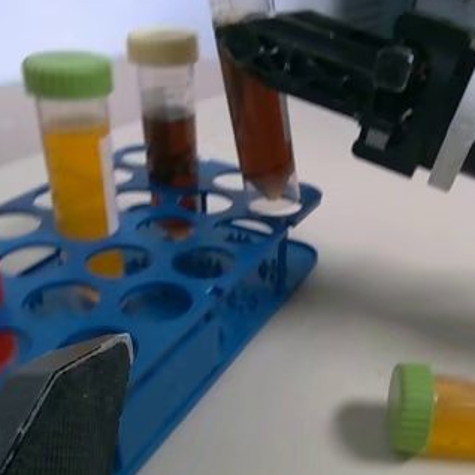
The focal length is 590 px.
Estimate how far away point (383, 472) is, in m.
0.219
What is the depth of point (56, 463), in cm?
7.1
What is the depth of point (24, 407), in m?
0.068
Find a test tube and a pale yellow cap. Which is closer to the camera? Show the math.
Test tube: at (442, 417), depth ~ 21.3 cm
Pale yellow cap: at (151, 47), depth ~ 27.4 cm
Depths: 21.3 < 27.4
Closer: test tube
